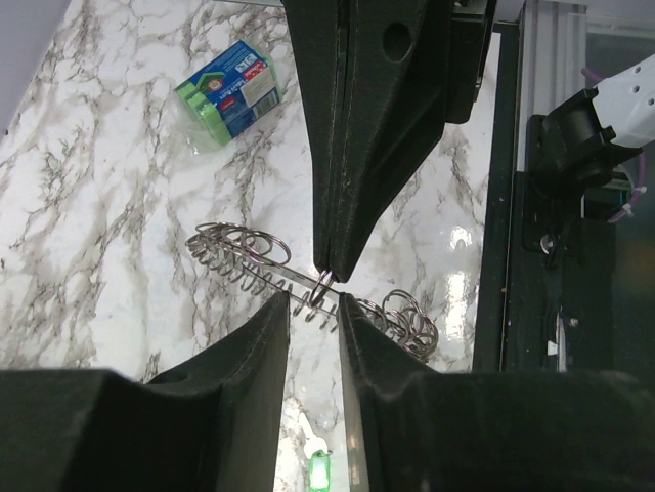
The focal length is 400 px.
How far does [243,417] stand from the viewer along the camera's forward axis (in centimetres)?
7.6

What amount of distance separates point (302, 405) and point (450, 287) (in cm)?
23.0

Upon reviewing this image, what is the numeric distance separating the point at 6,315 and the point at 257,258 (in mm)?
334

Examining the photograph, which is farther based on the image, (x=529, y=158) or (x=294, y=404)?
(x=529, y=158)

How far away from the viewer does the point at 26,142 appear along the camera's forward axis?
1.937ft

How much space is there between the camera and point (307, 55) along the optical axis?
0.121m

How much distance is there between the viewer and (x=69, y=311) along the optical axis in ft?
1.686

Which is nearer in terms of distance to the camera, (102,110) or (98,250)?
(98,250)

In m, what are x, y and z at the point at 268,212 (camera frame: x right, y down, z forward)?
(-0.083, -0.051, 0.541)

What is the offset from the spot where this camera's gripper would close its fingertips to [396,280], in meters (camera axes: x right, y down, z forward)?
(0.090, 0.018, 0.358)

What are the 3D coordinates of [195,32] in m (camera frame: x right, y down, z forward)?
(-0.215, -0.350, 0.636)

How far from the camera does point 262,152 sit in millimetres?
568

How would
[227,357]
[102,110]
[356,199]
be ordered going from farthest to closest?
[102,110] > [356,199] > [227,357]

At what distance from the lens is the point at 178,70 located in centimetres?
61.6

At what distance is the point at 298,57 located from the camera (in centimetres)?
12.3

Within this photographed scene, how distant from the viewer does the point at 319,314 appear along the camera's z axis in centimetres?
50.0

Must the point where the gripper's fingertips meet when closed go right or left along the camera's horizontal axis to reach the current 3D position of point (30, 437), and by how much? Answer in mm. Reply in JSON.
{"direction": "left", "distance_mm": 17}

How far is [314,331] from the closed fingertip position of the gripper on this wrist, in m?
0.353

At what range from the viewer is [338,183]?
132 millimetres

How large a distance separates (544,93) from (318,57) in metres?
0.580

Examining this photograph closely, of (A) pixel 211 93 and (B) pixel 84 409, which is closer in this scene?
(B) pixel 84 409

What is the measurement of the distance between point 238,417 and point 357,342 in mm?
34

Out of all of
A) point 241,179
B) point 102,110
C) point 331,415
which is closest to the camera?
point 331,415

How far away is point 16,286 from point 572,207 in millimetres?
733

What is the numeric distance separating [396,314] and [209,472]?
439mm

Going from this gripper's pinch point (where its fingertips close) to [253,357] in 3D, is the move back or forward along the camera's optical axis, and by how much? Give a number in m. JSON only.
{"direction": "back", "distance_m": 0.062}

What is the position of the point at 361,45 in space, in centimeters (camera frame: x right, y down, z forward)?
(0.9, -5.8, 11.3)
